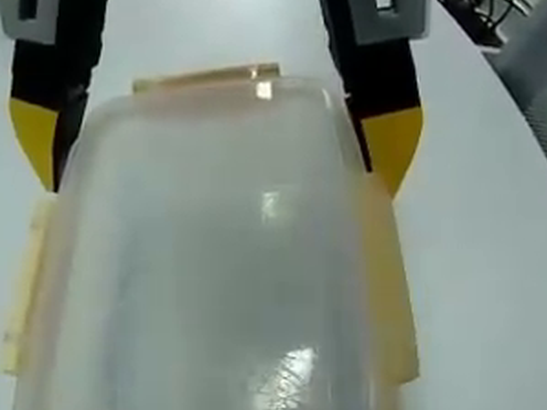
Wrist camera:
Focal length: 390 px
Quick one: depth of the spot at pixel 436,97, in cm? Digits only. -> 25
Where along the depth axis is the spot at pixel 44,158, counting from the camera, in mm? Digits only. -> 124
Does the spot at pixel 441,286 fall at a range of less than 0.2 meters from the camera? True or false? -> True.
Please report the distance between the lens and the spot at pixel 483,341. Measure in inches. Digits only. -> 6
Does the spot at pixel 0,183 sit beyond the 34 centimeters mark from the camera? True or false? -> False.
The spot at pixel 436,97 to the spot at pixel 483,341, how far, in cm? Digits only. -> 16
